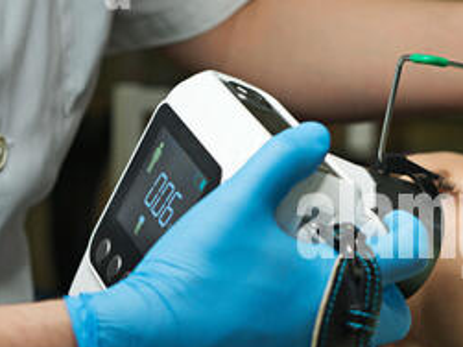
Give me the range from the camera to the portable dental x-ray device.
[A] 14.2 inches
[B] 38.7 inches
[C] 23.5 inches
C
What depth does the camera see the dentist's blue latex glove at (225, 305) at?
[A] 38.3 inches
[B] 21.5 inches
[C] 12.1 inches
B
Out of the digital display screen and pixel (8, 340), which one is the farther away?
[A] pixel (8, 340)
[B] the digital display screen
B
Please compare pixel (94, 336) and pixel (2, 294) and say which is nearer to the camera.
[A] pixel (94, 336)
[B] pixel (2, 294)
A
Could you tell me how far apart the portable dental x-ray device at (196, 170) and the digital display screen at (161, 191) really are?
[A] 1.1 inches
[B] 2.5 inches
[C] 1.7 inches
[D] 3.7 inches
A
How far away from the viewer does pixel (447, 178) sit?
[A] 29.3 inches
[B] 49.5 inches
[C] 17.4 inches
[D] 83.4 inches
A
